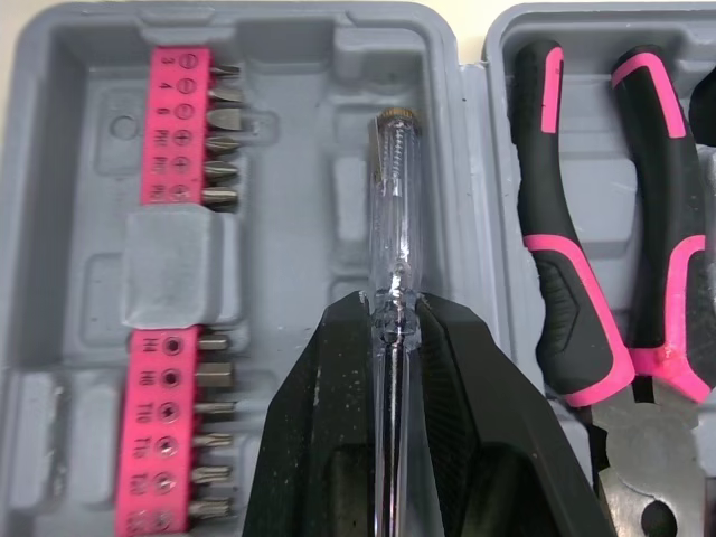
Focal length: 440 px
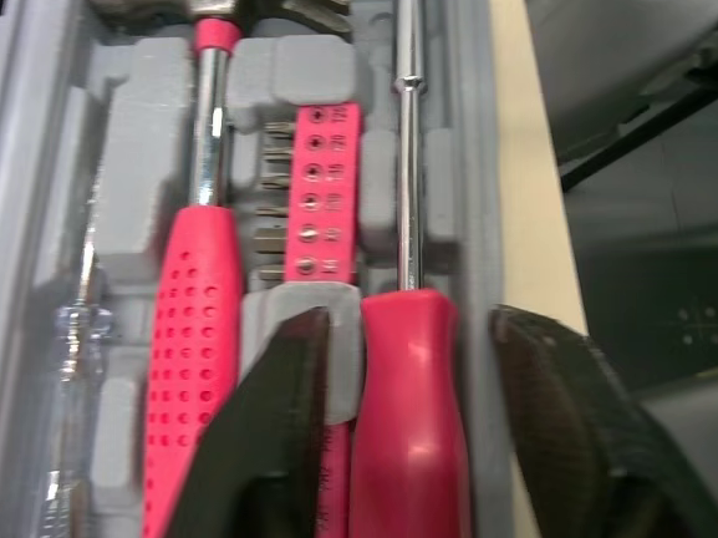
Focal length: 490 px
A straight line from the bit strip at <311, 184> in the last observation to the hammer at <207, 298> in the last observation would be 3.6 centimetres long.
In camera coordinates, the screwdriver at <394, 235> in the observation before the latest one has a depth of 11.0 centimetres.
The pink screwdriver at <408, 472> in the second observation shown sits 8.7 centimetres from the camera.
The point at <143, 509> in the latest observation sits 11.3 centimetres from the camera.
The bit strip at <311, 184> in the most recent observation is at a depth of 11.9 centimetres.
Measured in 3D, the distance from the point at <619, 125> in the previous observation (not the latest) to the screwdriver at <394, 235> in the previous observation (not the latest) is 7.9 centimetres.
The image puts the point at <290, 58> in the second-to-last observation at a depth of 12.8 centimetres.
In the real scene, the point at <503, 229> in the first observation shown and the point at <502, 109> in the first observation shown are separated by 3.5 centimetres, point to point.
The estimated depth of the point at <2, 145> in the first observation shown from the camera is 11.1 centimetres.
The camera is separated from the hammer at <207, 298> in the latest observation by 11.2 centimetres.
